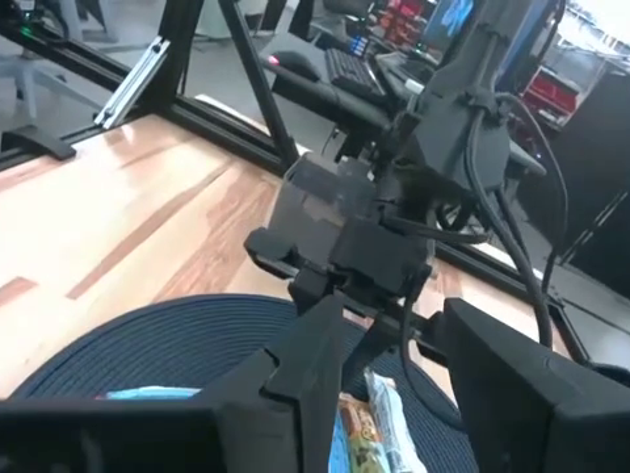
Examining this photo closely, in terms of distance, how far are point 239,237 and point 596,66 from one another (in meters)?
4.663

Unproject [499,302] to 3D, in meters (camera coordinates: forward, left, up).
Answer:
(0.653, -0.294, -0.105)

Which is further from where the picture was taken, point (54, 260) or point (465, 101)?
point (54, 260)

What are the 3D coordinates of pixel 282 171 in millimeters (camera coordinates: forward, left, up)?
(674, 49, 101)

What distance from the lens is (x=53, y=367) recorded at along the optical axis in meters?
0.287

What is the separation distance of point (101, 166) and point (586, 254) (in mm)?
4159

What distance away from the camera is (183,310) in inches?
14.64

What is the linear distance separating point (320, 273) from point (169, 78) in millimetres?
479

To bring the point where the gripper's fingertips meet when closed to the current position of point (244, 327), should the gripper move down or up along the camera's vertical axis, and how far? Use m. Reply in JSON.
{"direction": "down", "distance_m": 0.062}

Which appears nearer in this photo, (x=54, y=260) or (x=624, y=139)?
(x=54, y=260)

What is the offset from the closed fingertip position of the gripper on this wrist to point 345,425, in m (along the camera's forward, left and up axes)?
(0.214, -0.003, -0.124)

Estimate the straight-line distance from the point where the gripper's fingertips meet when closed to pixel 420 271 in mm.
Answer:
169

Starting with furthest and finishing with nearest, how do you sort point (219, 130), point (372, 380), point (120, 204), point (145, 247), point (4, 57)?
point (4, 57)
point (219, 130)
point (120, 204)
point (145, 247)
point (372, 380)

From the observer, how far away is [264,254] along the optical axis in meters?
0.316

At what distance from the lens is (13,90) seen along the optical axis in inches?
86.59

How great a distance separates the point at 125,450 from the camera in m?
0.037

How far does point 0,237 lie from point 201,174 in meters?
0.258

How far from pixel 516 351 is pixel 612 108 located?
4.610m

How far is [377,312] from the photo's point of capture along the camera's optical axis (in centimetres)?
30.5

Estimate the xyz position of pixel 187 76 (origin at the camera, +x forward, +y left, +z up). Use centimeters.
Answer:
(68.2, 19.7, 24.8)

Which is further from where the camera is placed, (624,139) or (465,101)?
(624,139)

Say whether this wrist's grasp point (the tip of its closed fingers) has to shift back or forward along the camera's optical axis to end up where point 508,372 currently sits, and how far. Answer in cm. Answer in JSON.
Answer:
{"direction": "back", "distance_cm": 4.0}

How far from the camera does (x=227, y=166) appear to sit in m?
0.633

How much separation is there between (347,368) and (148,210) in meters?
0.288

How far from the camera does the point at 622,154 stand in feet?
11.278

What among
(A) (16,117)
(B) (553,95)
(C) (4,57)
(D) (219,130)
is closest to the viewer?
(D) (219,130)

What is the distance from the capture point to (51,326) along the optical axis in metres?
0.315
